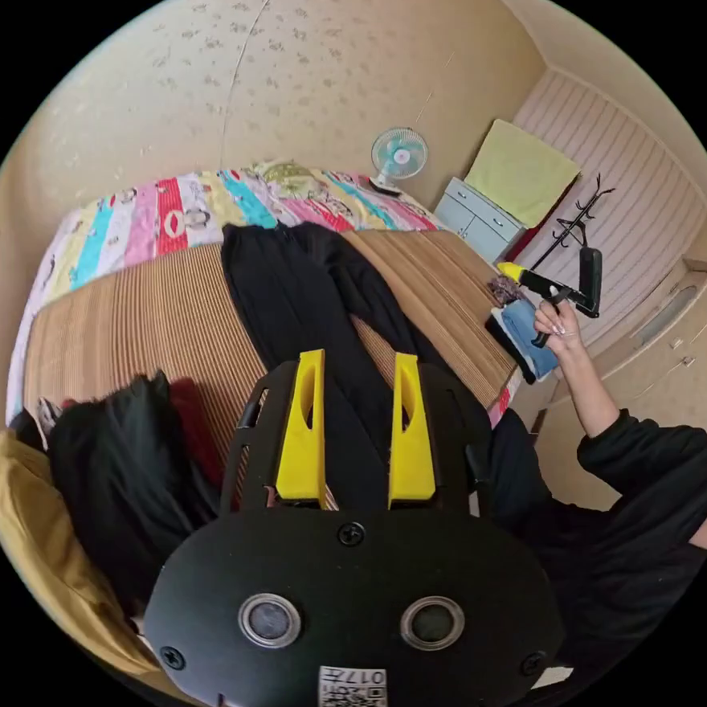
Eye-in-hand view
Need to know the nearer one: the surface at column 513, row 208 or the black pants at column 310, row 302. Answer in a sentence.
For the surface at column 513, row 208 versus the black pants at column 310, row 302, closer to the camera is the black pants at column 310, row 302.
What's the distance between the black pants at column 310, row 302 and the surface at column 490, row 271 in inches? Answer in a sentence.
The segment joining the black pants at column 310, row 302 and the surface at column 490, row 271 has a length of 46.8 inches.
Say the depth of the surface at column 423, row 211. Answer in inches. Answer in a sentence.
The camera sees the surface at column 423, row 211 at a depth of 57.2 inches.
